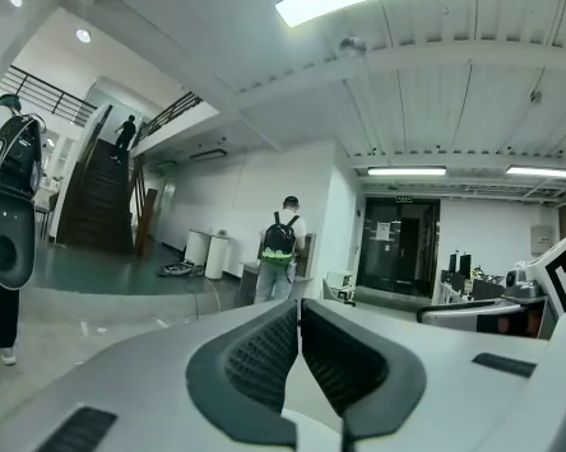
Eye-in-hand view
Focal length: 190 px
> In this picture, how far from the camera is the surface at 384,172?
2.93 m
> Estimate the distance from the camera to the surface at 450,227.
3.88 m
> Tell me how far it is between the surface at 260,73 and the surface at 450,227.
5.31 m
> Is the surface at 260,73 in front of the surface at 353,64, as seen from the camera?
no
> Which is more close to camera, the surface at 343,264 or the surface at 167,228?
the surface at 343,264
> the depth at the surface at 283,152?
3.58 m
